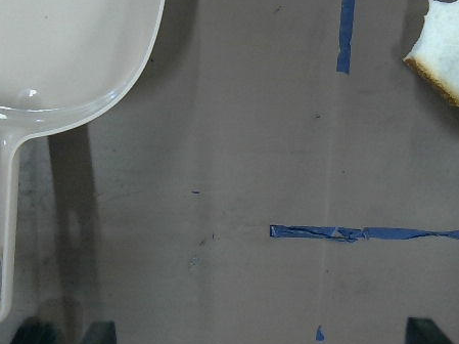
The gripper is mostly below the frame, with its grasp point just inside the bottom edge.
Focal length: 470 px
**Would a 10 cm advance of the TCP along its approach vector fall short of the cream dustpan at [27, 16]? Write 1 for yes and 0 for no.**
1

**Sideways and up-down adjustment to point the claw at the cream dustpan at [27, 16]? Roughly is fine. Tell me briefly.**
Jog 17 cm left and 15 cm up.

